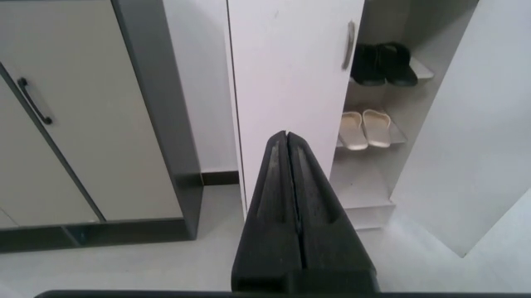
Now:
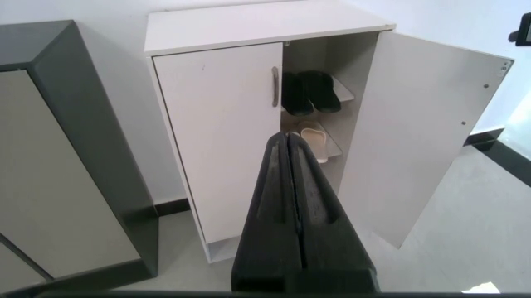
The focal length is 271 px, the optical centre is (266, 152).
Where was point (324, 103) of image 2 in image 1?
[398, 76]
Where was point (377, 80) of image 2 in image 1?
[467, 52]
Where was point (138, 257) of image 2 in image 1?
[181, 215]
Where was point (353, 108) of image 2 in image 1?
[430, 89]
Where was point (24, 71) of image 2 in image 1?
[109, 1]
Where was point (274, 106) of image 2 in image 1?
[343, 69]
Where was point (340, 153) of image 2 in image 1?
[404, 141]
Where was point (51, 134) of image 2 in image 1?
[122, 71]
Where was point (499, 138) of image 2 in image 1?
out of view
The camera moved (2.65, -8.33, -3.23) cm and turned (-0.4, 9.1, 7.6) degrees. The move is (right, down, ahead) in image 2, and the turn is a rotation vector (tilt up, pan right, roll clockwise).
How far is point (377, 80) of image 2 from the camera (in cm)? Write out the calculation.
Same point in image 1: (467, 52)
Lens distortion: small
With the camera's turn undone = (467, 52) rotated by (0.4, -9.1, -7.6) degrees = (394, 38)
Disparity in y = 38 - 80 = -42 px
Pixels from centre = 38 - 152 = -114 px
Depth = (focal length * move down - pixels from centre * move ahead) / disparity = (271 * (-8.33) - (-114) * (-3.23)) / (-42) = (-2257.43 - 368.22) / (-42) = -2625.65 / (-42) = 62.5 cm
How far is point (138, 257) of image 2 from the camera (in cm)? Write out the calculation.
Same point in image 1: (181, 215)
Lens distortion: small
With the camera's turn undone = (181, 215) rotated by (0.4, -9.1, -7.6) degrees = (141, 231)
Disparity in y = 231 - 257 = -26 px
Pixels from centre = 231 - 152 = 79 px
Depth = (focal length * move down - pixels from centre * move ahead) / disparity = (271 * (-8.33) - 79 * (-3.23)) / (-26) = (-2257.43 - (-255.17)) / (-26) = -2002.26 / (-26) = 77.0 cm
